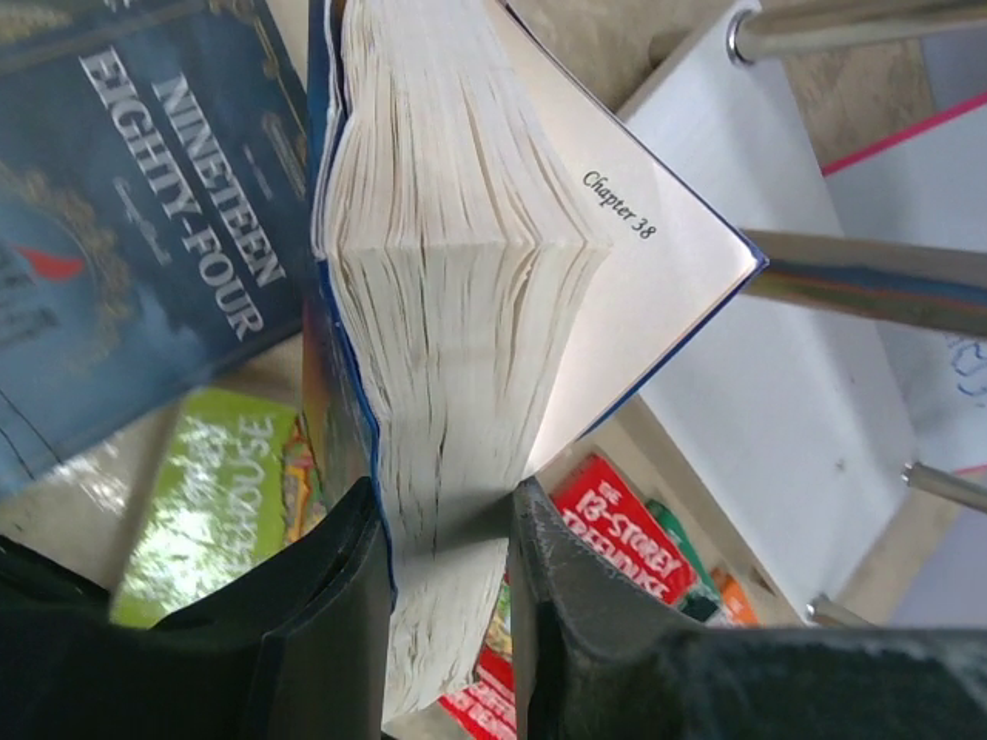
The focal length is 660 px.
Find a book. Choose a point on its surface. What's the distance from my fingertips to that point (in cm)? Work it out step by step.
Where the fingertips would meet: at (454, 488), depth: about 14.8 cm
Book: at (64, 285), depth: about 25.8 cm
Forward = object depth - fingertip depth = 25.8 - 14.8 = 11.0 cm
Right of the fingertips: about -16.0 cm
Down from the fingertips: about -6.1 cm
Distance = sqrt(forward^2 + right^2 + down^2) = sqrt(11.0^2 + (-16.0)^2 + (-6.1)^2) = 20.4 cm
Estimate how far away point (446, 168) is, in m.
0.108
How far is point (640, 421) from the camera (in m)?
0.507
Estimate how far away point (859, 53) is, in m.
0.533
